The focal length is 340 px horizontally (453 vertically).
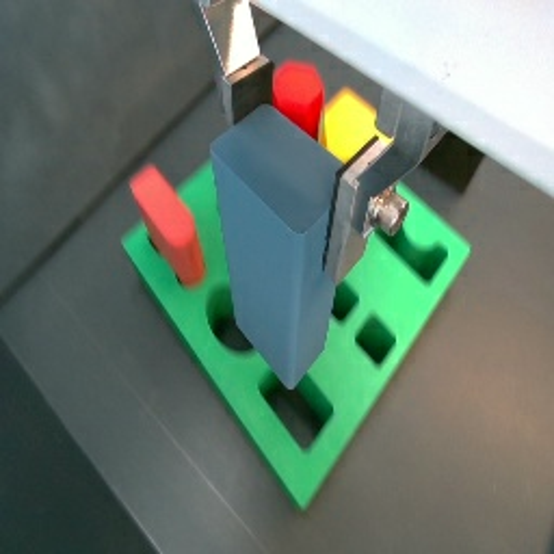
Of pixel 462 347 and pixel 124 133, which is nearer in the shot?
pixel 462 347

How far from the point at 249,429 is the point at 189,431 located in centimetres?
7.5

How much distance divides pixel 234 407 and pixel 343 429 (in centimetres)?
8.2

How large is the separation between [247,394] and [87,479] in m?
0.141

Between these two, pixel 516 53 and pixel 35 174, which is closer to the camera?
pixel 516 53

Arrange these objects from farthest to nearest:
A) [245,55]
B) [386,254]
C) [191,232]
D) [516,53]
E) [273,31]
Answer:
[273,31]
[386,254]
[191,232]
[245,55]
[516,53]

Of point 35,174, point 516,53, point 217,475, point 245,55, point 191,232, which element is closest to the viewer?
point 516,53

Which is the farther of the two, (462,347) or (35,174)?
(35,174)

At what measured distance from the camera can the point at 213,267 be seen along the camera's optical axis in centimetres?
30.2

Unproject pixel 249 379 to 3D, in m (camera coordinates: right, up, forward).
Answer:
(-0.016, -0.059, 0.265)

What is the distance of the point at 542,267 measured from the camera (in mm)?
361

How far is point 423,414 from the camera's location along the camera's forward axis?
30.4 cm

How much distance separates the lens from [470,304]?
34.4 cm

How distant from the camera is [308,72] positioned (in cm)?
32.3

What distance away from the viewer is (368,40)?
0.070 metres

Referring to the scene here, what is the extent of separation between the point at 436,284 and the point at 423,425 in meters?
0.095

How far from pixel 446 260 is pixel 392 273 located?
0.172 ft

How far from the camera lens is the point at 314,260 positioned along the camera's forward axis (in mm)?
137

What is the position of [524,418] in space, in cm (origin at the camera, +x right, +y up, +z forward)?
(22.9, -9.4, 30.2)

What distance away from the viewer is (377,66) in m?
0.071

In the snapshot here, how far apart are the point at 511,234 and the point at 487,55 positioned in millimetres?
390

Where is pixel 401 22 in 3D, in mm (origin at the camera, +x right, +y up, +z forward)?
(26, 39, 68)

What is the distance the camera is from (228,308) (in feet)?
1.067
